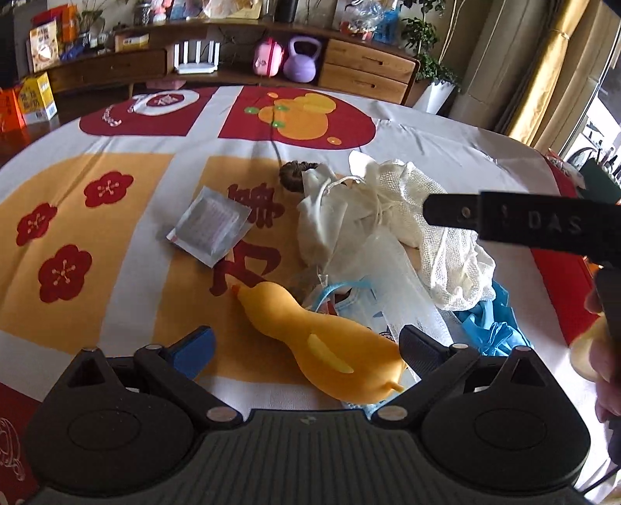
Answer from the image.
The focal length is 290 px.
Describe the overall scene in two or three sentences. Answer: A black gripper reaches over a table covered with a colourful cloth patterned with red flowers and large characters. A yellow rubber-like toy, pale cloth bags, clear plastic and a small clear packet lie on the cloth. Behind the table are a wooden cabinet holding assorted items, a potted plant and gold curtains.
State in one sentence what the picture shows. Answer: The picture shows a black gripper above a patterned tablecloth with a yellow toy, pale bags and plastic packaging on it.
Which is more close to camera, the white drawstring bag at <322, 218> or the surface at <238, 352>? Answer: surface at <238, 352>
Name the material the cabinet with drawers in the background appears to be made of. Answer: Brown wood
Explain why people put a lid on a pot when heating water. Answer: A lid traps heat and steam, so the water boils faster.
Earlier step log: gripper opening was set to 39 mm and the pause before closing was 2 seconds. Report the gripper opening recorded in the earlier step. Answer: The gripper opening was set to 39 mm.
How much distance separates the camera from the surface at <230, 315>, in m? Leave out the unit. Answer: 0.181
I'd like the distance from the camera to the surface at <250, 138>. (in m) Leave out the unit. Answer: 0.322
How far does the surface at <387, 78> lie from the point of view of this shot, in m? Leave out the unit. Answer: 1.359
